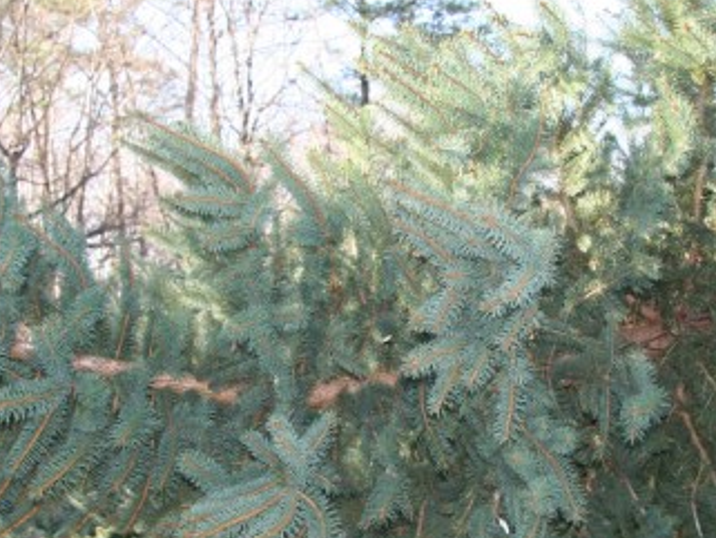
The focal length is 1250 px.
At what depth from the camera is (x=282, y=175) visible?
2480 millimetres

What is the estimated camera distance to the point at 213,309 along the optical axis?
2488 millimetres

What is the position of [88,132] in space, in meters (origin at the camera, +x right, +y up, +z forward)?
(-4.73, 2.38, 22.22)

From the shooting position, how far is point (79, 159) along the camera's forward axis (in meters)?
23.1

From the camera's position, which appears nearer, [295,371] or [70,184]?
[295,371]

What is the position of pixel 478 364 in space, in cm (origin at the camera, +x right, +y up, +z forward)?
(21, -17, 217)

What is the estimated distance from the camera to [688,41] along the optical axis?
2.68m

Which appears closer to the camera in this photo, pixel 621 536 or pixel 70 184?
pixel 621 536

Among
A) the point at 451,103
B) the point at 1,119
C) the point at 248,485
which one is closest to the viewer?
the point at 248,485

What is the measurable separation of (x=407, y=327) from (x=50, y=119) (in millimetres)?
20104

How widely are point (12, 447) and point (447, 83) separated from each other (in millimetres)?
1144

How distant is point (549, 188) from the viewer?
2658 mm

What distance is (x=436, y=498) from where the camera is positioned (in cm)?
267

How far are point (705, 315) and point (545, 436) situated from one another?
69 cm

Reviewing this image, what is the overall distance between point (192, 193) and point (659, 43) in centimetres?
108

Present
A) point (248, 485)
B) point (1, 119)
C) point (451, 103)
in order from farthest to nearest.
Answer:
point (1, 119) > point (451, 103) > point (248, 485)

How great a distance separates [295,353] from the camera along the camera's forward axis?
96.0 inches

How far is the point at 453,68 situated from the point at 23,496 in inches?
48.7

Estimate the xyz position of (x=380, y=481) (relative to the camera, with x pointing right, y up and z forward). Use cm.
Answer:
(4, -42, 246)

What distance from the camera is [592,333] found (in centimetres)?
266

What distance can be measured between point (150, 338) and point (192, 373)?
11cm

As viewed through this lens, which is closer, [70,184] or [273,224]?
[273,224]

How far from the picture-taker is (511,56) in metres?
2.88
